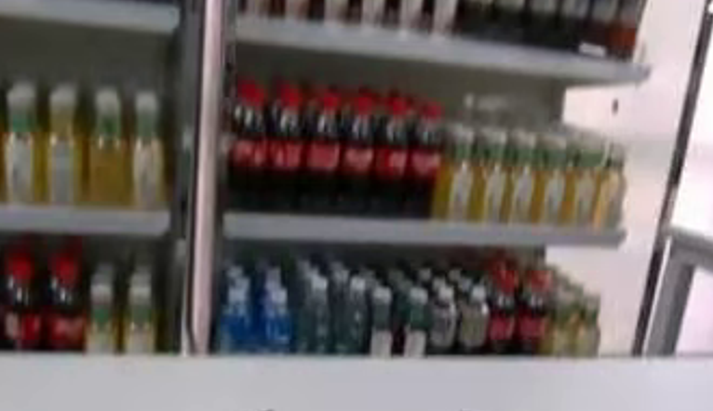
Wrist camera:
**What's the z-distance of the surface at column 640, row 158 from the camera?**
1.59 metres

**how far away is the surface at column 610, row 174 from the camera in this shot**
1.57 metres

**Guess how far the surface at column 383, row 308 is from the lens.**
1.45 metres

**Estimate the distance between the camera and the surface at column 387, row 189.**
1.44 metres

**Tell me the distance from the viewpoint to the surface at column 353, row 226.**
1.39 metres

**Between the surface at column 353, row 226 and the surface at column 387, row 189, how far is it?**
0.11 metres

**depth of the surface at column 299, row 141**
1.37 metres

